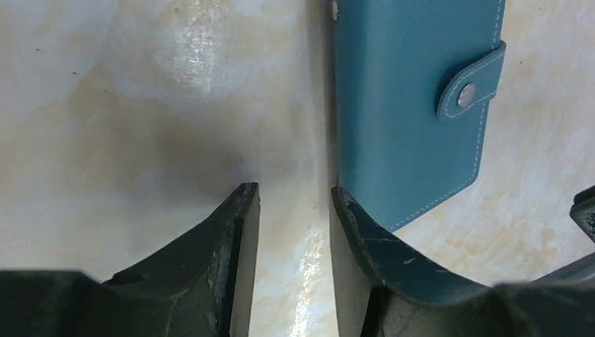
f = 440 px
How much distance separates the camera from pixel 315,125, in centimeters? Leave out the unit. 15.6
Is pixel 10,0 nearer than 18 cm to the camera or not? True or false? true
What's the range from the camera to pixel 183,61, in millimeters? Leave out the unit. 119
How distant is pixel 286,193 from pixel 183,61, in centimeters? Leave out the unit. 6.4
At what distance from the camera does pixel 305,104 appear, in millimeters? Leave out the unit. 150
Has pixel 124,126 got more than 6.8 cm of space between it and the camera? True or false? true
